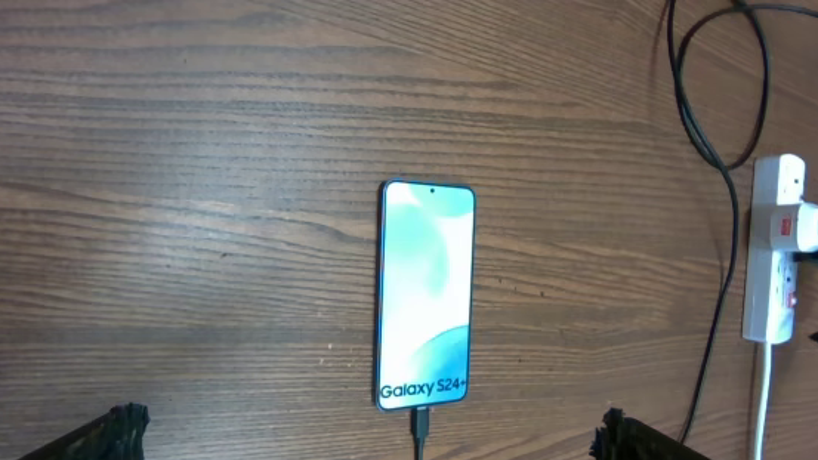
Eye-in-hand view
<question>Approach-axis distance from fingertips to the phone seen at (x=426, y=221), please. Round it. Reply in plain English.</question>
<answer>For the fingertips to be even with the phone, the arm must advance 25 cm.</answer>
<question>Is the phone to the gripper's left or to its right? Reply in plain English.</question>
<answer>The side of the gripper that the phone is on is the right.</answer>
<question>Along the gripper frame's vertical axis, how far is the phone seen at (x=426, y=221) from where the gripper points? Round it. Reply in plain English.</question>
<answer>In the gripper's own frame, the vertical correction needed to align with the phone seen at (x=426, y=221) is 5 cm down.</answer>
